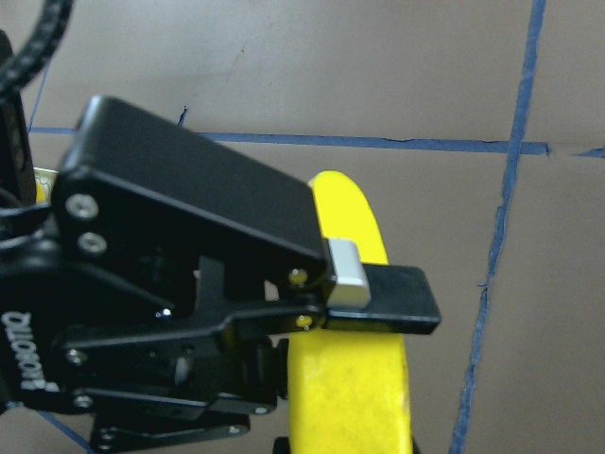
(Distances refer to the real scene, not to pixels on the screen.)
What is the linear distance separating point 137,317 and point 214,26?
0.549 meters

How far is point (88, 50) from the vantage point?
2.384ft

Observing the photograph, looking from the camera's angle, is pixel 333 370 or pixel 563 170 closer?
pixel 333 370

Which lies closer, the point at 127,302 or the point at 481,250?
the point at 127,302

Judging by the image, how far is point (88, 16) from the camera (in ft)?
2.465

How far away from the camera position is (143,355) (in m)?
0.107

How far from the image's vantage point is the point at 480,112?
36.3 cm

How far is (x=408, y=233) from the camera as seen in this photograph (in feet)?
1.224

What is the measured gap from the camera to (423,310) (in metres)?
0.117

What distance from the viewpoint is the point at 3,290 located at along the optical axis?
3.74 inches

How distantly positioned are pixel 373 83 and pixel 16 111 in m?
0.316

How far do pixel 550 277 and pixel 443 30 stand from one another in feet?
0.771

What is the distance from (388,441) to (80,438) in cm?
55.3

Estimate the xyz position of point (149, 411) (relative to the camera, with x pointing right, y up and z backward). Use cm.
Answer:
(-4.5, -5.4, -12.8)

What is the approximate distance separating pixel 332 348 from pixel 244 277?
0.031 meters

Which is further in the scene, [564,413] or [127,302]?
[564,413]

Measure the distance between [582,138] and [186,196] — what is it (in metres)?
0.329

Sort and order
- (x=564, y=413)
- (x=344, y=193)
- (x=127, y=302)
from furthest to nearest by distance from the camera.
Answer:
(x=564, y=413), (x=344, y=193), (x=127, y=302)

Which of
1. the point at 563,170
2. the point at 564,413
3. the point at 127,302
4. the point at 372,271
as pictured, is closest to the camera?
the point at 127,302

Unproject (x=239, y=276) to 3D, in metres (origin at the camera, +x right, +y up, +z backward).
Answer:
(-0.017, -0.014, -0.116)

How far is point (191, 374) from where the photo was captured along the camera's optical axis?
130 mm

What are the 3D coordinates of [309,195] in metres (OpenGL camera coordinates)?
(0.002, 0.008, -0.117)

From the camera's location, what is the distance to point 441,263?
1.159ft
